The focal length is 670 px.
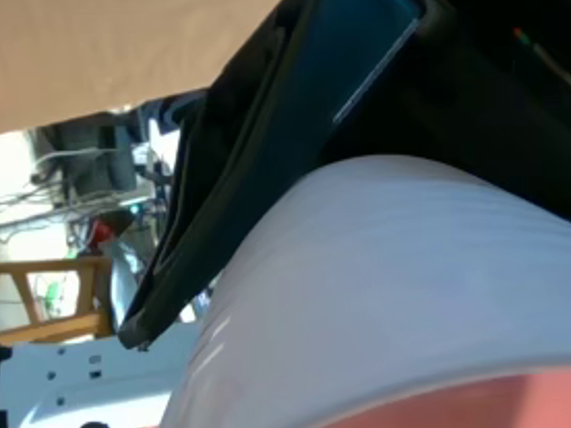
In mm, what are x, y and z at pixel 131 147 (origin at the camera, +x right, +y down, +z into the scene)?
(-802, -344, 3421)

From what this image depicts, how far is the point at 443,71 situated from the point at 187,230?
6.0 centimetres

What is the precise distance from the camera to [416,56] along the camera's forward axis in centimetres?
14.2

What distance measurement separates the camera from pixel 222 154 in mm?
153

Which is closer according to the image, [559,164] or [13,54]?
[559,164]

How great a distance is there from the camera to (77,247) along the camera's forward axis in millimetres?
3415

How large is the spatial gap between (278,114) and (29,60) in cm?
82.4

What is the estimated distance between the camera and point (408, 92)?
0.144 m

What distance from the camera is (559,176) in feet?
0.484

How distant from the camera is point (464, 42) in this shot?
139 mm

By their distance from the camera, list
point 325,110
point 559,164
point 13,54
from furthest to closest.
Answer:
point 13,54
point 559,164
point 325,110

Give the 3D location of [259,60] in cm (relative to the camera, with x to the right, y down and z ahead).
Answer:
(-0.6, -3.3, 14.9)

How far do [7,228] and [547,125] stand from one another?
9.687 feet

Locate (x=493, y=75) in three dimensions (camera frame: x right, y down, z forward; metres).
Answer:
(0.039, -0.027, 0.140)

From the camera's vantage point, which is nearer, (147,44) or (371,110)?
(371,110)

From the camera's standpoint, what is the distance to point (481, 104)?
0.469 ft

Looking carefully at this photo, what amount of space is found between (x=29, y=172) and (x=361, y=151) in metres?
3.459

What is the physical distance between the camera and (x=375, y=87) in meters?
0.133

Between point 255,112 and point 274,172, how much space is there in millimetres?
22

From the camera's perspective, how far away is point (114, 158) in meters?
3.366

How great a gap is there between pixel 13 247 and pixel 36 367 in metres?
2.700

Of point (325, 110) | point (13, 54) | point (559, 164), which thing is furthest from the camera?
point (13, 54)

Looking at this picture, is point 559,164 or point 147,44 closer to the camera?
point 559,164
